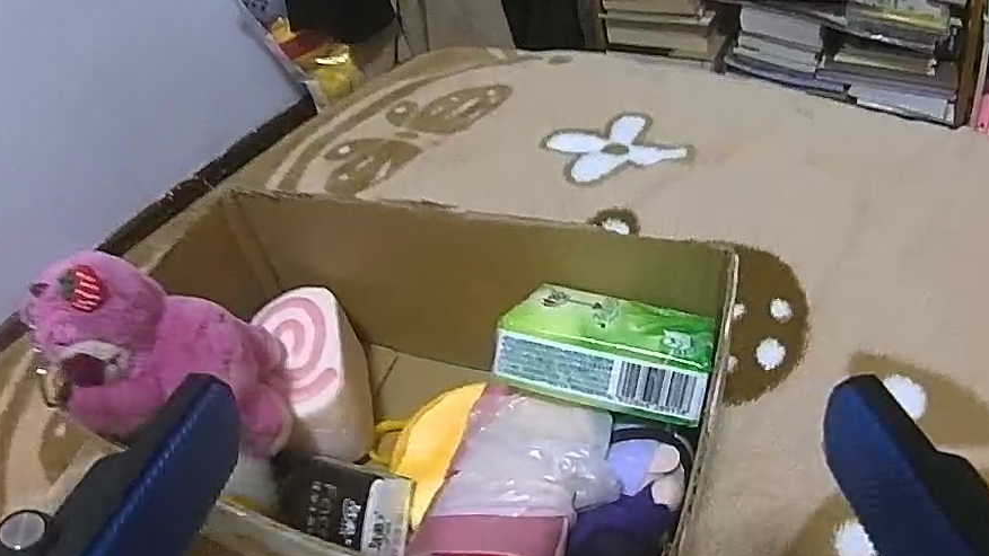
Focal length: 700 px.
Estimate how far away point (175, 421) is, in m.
0.09
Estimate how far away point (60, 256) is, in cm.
106.2
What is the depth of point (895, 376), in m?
0.31
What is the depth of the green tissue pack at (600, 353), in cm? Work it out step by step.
True size ~ 7.7 cm
Edges: (496, 332), (715, 376)
Size in pixels = sqrt((715 - 496)**2 + (376 - 332)**2) = 223 px
Distance from the camera = focal length * true size / size in pixels = 700 * 7.7 / 223 = 24.2 cm
